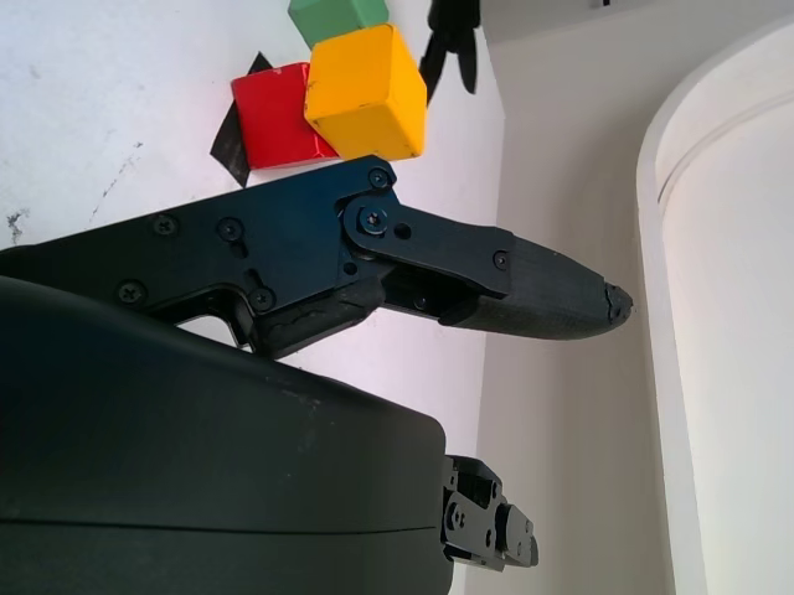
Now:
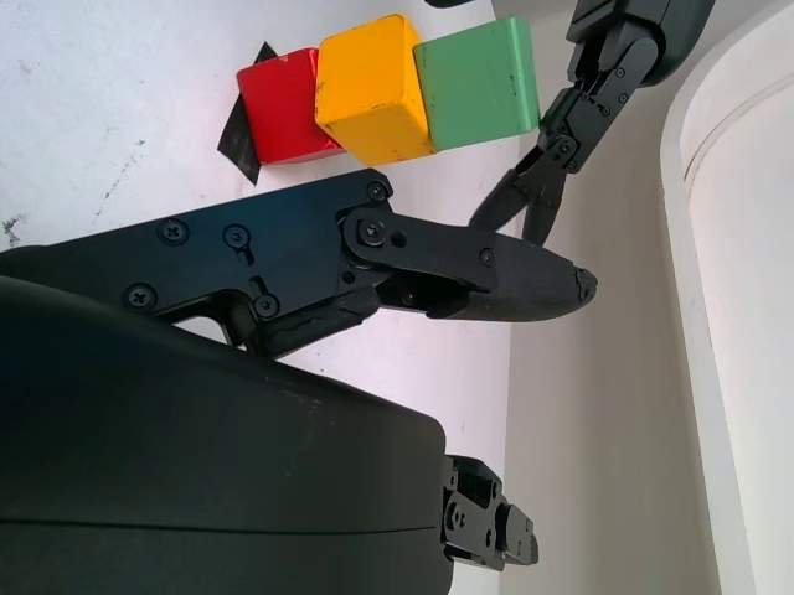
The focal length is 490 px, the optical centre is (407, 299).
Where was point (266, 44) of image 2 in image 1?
[260, 54]
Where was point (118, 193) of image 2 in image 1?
[115, 193]
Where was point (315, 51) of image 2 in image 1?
[307, 64]
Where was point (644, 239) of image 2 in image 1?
[618, 255]
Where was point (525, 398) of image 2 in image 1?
[498, 404]
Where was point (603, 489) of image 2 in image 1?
[569, 494]
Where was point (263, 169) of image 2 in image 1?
[253, 173]
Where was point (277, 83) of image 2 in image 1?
[270, 92]
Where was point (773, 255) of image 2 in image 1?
[738, 276]
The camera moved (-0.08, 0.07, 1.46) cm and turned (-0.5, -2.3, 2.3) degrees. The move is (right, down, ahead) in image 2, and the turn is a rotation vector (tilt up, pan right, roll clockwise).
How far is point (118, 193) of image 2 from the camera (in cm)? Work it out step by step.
Match in image 1: (115, 193)
Lens distortion: small
With the camera's turn undone = (115, 193) rotated by (0.5, 2.3, -2.3) degrees = (137, 202)
Shift in x = 137 - 118 = 19 px
Pixels from centre = 137 - 407 = -270 px
Depth = (focal length * move right - pixels from centre * move ahead) / shift = (490 * (-0.08) - (-270) * 1.46) / 19 = (-39.2 - (-394.2)) / 19 = 355 / 19 = 18.7 cm
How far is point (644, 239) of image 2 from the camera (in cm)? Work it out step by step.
Match in image 1: (618, 255)
Lens distortion: small
With the camera's turn undone = (618, 255) rotated by (0.5, 2.3, -2.3) degrees = (640, 241)
Shift in x = 640 - 644 = -4 px, too small to triangulate
Depth ~ 88.2 cm
